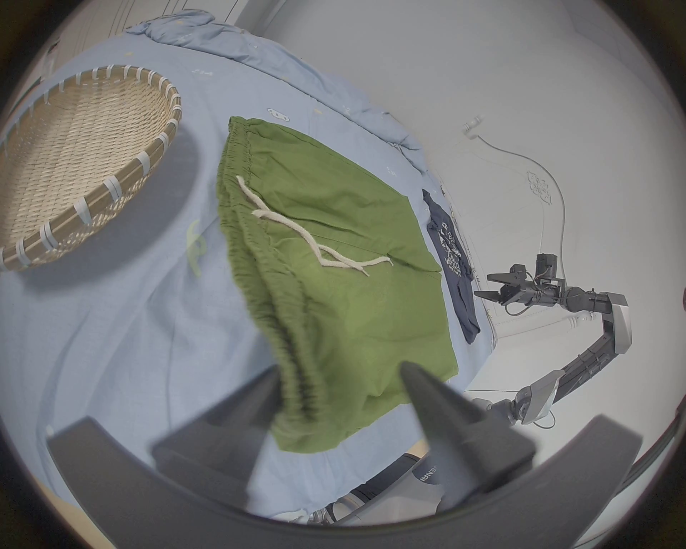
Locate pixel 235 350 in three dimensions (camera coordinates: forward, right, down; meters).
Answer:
(0.143, -0.096, 0.067)

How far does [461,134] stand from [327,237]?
5.037 ft

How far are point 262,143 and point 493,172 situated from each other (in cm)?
127.8

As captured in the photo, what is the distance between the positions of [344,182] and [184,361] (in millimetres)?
335

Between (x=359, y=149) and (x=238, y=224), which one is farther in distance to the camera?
(x=359, y=149)

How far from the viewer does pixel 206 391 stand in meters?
0.114

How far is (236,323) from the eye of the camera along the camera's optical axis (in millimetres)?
152

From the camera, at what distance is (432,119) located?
3.979 feet

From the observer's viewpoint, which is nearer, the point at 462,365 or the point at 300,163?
the point at 300,163

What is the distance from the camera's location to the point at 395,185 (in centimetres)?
53.9

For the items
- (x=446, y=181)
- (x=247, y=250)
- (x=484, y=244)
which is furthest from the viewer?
(x=446, y=181)

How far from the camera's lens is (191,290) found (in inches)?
5.32

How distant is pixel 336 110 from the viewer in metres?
0.512

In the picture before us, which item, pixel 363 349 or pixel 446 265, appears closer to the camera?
pixel 363 349

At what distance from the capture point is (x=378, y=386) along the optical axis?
0.692ft

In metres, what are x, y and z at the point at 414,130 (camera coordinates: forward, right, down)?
(1.449, 0.697, -1.416)

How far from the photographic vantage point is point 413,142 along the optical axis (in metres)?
0.804

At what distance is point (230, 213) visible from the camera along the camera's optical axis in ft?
0.490

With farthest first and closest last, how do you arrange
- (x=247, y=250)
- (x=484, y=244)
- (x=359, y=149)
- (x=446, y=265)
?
(x=484, y=244)
(x=446, y=265)
(x=359, y=149)
(x=247, y=250)

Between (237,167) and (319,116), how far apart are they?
0.407 m

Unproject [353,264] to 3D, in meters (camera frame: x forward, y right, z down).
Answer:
(0.254, 0.014, -0.015)

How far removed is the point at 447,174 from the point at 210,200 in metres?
1.424

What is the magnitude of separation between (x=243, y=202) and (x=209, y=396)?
6.93 inches
